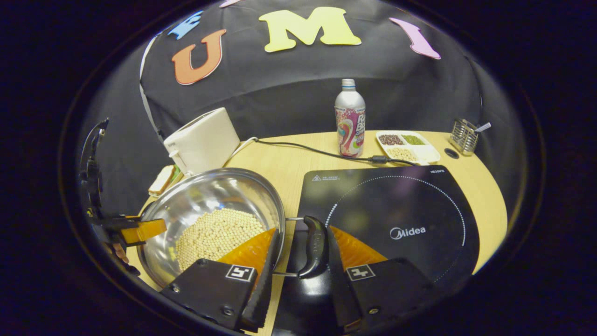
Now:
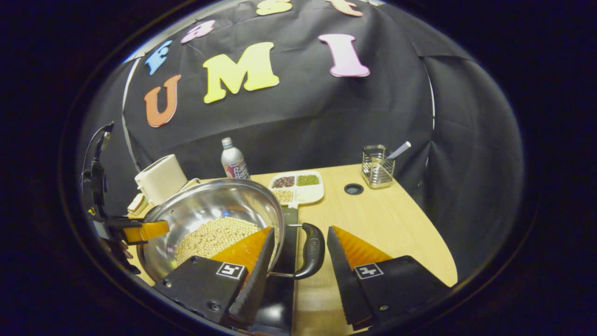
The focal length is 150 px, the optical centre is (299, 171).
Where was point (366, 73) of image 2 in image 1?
[438, 57]
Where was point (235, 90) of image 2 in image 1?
[308, 42]
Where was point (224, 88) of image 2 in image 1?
[293, 39]
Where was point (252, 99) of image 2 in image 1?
[330, 53]
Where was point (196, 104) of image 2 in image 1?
[251, 54]
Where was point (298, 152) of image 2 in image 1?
[382, 114]
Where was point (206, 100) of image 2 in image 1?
[268, 49]
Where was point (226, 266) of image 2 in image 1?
on the gripper
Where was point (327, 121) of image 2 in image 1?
[409, 88]
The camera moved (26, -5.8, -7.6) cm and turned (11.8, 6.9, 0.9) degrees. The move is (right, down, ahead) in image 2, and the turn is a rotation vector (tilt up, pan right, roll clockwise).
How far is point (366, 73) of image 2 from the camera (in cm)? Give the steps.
Match in image 1: (438, 57)
Lens distortion: too large to triangulate
Estimated depth ≈ 43.1 cm
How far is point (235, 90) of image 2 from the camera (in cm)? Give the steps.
Match in image 1: (308, 42)
Lens distortion: too large to triangulate
Estimated depth ≈ 51.2 cm
